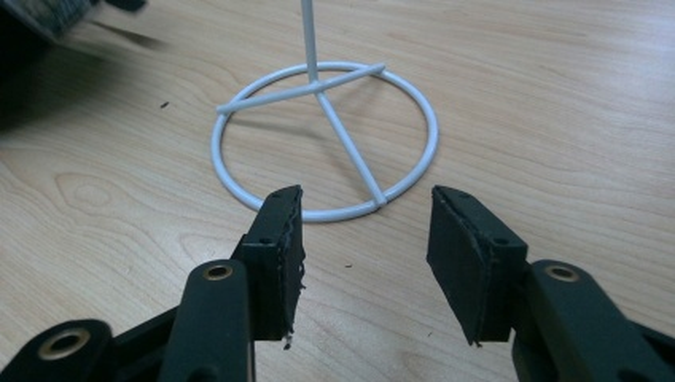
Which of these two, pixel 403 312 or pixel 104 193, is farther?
pixel 104 193

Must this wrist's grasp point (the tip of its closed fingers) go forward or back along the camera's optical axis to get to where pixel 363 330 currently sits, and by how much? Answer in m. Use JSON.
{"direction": "forward", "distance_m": 0.026}

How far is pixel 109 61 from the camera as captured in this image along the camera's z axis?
27.7cm

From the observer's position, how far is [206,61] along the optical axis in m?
0.269

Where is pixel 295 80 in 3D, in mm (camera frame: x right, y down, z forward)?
(-30, -78, 246)

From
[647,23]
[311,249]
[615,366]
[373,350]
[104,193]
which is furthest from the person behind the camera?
[647,23]

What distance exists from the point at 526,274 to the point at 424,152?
5.03 inches

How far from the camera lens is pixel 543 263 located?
2.75 inches

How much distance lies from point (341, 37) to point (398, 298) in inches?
8.53

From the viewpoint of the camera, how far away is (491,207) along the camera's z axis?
17.1cm

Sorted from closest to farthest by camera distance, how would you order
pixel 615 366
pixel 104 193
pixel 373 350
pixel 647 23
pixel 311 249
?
pixel 615 366
pixel 373 350
pixel 311 249
pixel 104 193
pixel 647 23

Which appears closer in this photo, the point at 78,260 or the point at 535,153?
the point at 78,260

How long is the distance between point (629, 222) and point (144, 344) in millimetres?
200

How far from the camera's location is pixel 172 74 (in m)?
0.260

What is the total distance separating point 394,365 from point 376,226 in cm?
6.1

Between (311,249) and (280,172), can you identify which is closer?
(311,249)

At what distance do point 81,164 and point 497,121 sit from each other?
25.1cm

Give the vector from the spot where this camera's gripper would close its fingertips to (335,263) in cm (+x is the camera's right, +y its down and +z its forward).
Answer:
(-1.0, 2.6, 4.5)

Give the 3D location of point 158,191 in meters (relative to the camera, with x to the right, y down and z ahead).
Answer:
(-0.098, 0.001, 0.190)

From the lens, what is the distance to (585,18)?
0.279 m

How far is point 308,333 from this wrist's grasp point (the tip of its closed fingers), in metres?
0.061

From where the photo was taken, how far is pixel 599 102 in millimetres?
215

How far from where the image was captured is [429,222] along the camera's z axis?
16.8cm

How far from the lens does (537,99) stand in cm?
21.9

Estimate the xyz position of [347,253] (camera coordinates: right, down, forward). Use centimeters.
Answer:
(0.5, 2.9, 16.0)

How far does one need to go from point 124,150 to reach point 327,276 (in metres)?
0.152

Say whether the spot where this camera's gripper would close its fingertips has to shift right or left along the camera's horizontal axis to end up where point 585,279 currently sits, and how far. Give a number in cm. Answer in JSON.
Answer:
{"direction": "right", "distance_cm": 3.8}
